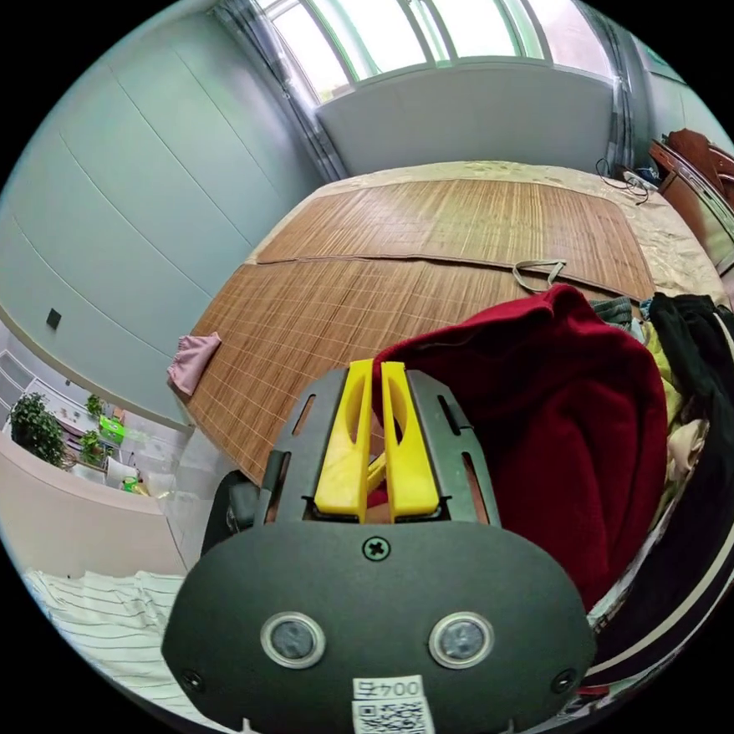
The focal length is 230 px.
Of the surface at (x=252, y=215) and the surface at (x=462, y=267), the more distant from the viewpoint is the surface at (x=252, y=215).
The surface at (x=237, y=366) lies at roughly 77.7cm from the camera.
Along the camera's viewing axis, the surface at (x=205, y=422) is 72.3cm out.
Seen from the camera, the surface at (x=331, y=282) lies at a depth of 77.4cm.
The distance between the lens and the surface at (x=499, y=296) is 50.8cm.
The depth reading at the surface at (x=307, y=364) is 64.0cm.
